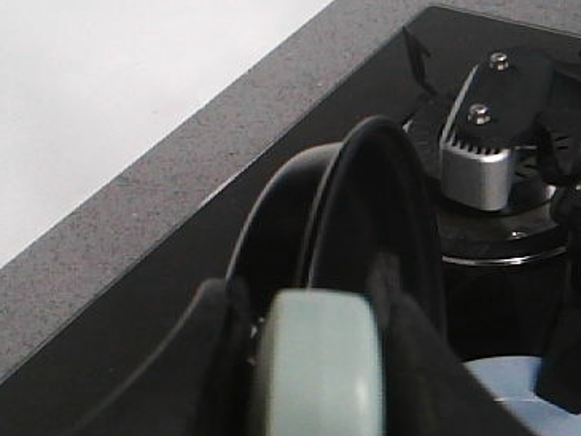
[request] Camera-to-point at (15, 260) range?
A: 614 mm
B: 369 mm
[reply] A
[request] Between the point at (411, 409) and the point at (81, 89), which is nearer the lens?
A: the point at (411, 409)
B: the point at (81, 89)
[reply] A
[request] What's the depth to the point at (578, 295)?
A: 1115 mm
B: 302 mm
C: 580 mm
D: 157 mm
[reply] B
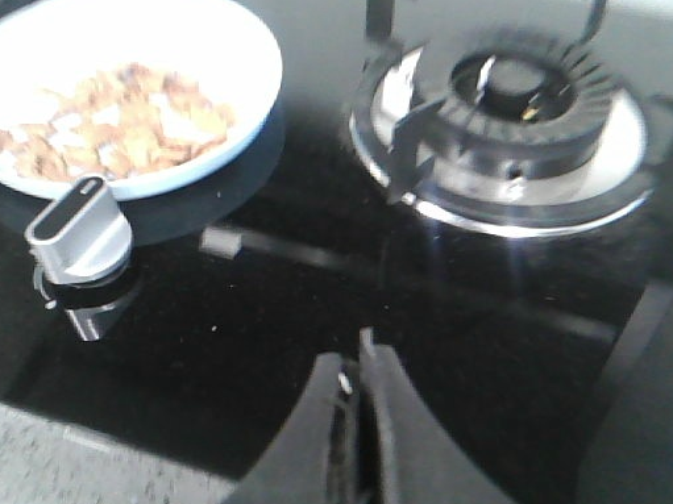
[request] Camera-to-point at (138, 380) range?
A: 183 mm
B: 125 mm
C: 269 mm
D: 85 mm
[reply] C
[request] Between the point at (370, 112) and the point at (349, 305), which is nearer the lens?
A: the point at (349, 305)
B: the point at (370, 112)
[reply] A
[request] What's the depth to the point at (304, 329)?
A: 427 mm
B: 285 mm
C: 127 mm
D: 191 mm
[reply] B
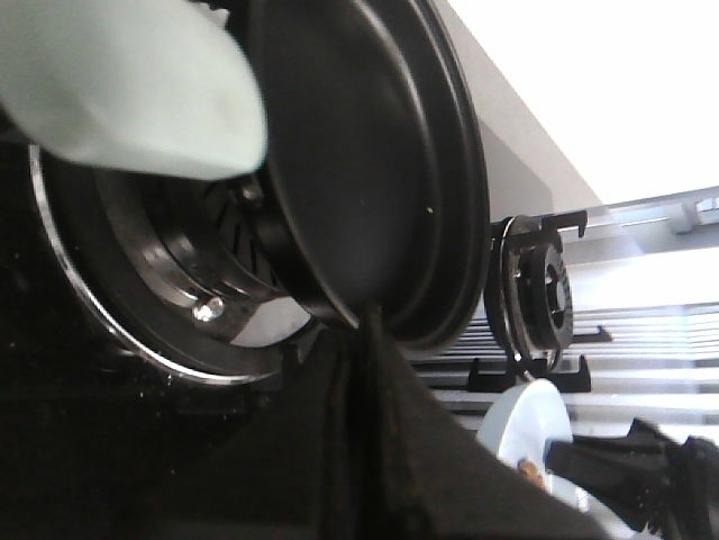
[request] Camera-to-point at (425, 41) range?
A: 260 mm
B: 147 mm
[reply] A
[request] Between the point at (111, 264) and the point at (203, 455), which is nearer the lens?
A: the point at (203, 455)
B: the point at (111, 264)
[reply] B
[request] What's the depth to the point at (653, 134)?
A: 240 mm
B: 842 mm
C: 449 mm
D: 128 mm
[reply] B
